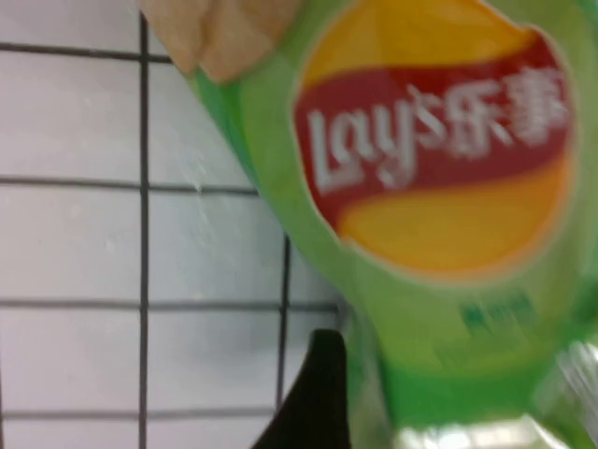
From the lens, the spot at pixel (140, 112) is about 22.6cm away.
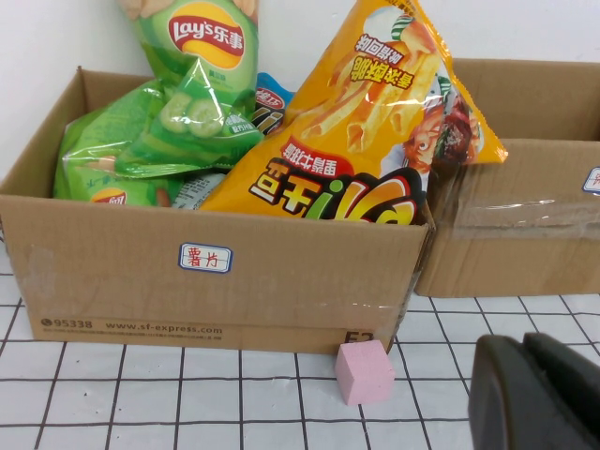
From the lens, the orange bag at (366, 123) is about 38.5cm away.
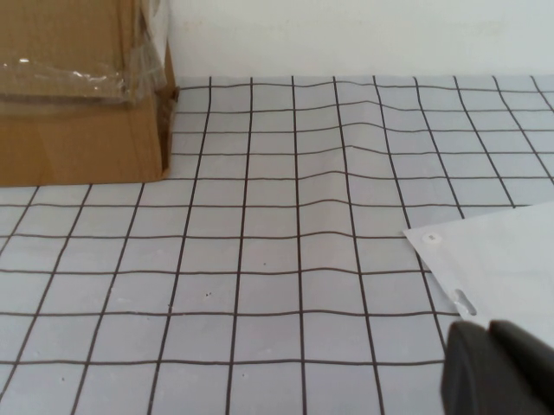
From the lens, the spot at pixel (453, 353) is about 11.1cm away.
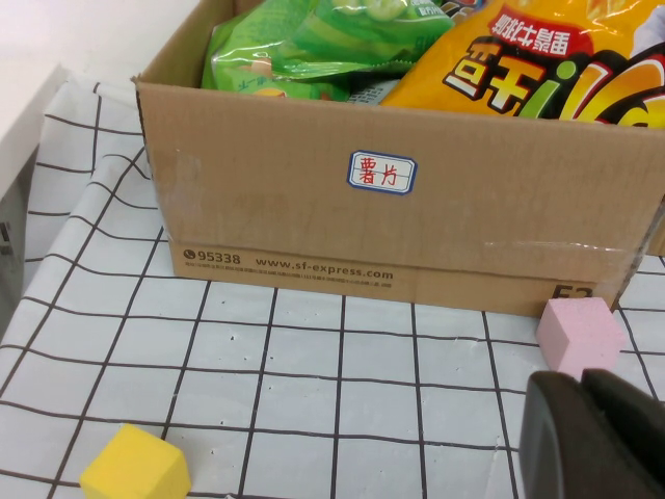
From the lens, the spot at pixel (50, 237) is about 49.6cm away.
